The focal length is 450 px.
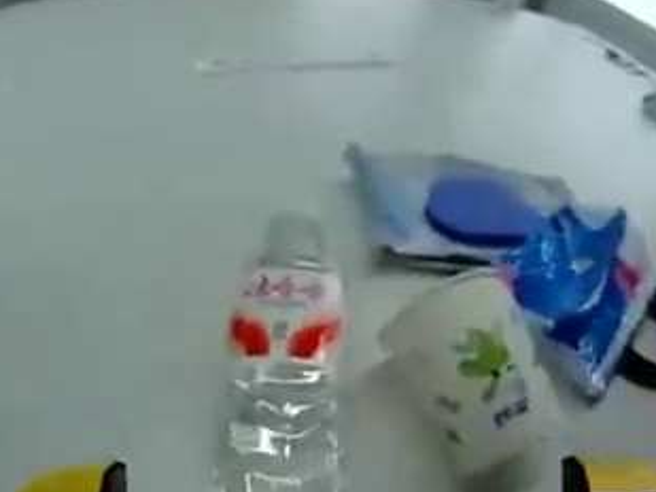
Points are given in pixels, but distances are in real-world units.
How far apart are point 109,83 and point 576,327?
0.481 m

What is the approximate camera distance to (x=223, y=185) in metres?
0.323

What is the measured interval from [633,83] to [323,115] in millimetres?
1128

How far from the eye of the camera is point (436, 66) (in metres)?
0.614

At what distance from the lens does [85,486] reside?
8.2cm

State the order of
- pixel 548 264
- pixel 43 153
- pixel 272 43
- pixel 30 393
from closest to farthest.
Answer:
1. pixel 30 393
2. pixel 548 264
3. pixel 43 153
4. pixel 272 43

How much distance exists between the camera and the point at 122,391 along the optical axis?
0.196m

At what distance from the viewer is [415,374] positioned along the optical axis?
196 millimetres

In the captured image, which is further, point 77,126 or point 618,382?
point 77,126

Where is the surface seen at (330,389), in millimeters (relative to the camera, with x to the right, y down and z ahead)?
(1, 54, 164)

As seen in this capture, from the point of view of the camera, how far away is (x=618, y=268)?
0.289 meters

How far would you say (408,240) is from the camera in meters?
0.292

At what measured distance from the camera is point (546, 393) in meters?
0.174

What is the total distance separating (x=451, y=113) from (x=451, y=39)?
0.370m

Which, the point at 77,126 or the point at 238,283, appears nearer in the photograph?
the point at 238,283

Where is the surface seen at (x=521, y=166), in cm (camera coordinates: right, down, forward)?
(20.0, -8.5, 43.6)

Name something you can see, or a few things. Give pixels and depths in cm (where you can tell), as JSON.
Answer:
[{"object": "crumpled blue packet", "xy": [574, 283], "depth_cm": 26.4}, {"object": "tipped white paper cup", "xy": [472, 380], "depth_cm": 17.7}, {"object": "clear water bottle", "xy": [283, 389]}, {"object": "blue disc", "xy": [468, 204], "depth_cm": 33.7}, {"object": "thin pale strip", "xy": [287, 64], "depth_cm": 51.4}, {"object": "white round table", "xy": [75, 155], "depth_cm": 32.5}]

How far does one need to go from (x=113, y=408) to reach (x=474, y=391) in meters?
0.166
